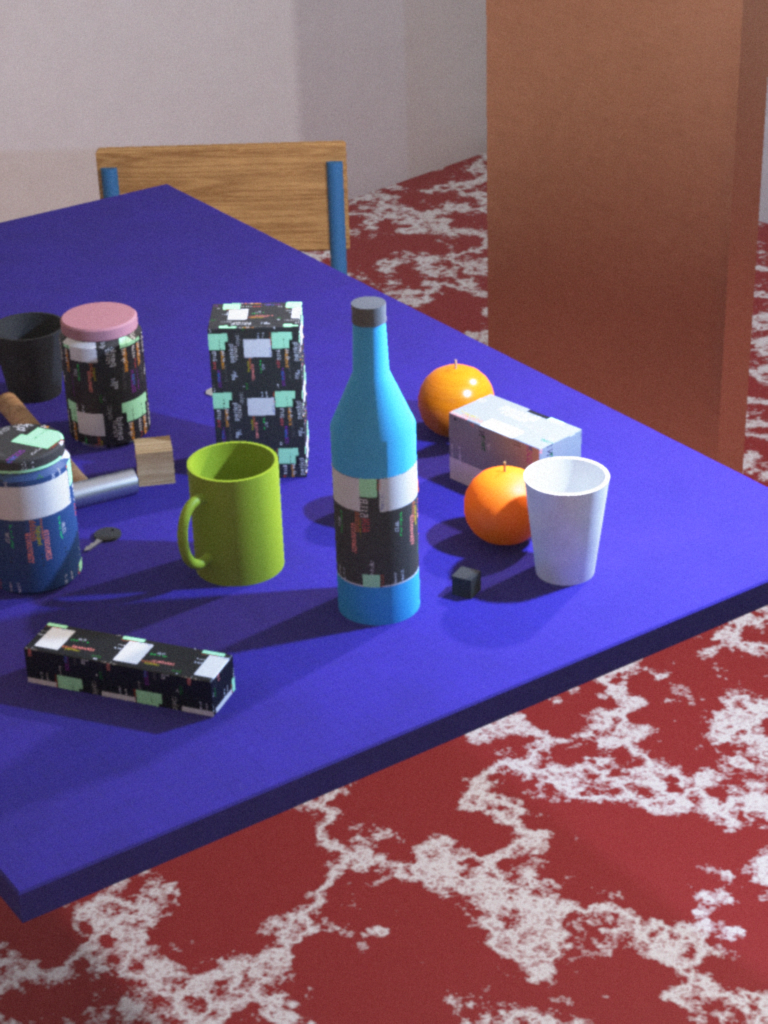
Estimate the camera's range to the key @ <104, 537>. Use m.
Answer: 1.94 meters
Is it the case that the surface at <319, 269> is closer to the camera than the mug @ <233, 514>? Return a boolean.
Answer: false
Please give distance of the block @ <154, 461> from the key @ <104, 537>. Use m.
Answer: 0.13 meters
